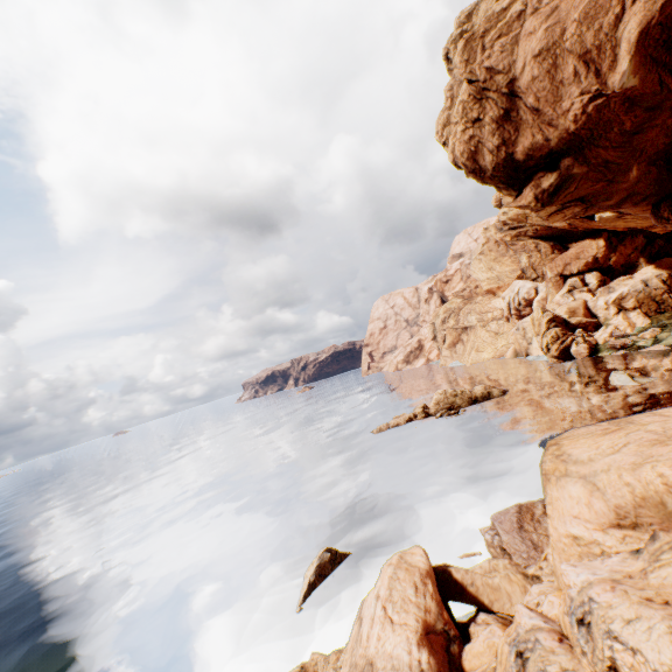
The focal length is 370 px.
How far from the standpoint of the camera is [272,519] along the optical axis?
29.3 metres

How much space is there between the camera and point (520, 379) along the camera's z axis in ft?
165

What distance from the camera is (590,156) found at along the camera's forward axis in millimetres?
26659

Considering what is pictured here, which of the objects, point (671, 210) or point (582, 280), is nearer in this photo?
point (671, 210)

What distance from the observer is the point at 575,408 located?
3234 cm

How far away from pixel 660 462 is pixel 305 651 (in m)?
15.6

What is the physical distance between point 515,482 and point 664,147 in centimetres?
2599

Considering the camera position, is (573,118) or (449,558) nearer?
(449,558)

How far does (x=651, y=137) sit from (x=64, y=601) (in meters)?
52.2

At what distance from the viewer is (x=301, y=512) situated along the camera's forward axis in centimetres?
2888

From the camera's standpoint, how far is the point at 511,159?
30293mm

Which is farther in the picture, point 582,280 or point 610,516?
point 582,280

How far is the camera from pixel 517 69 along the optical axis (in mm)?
26752

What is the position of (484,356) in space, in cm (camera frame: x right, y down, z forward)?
(3144, 438, 7833)

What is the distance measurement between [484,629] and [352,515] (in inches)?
786

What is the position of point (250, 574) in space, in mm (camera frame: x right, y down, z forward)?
(-5054, 14141, 22150)

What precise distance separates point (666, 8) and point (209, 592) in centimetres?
4067

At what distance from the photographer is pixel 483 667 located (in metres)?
6.17

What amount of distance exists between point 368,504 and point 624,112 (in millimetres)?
30626

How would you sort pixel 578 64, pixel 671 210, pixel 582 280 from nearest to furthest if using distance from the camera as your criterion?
pixel 578 64, pixel 671 210, pixel 582 280

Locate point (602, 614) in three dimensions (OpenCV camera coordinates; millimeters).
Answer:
(3239, 3382, 4485)

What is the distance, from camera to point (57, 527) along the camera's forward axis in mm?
50005

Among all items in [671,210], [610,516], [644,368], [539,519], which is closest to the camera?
[610,516]
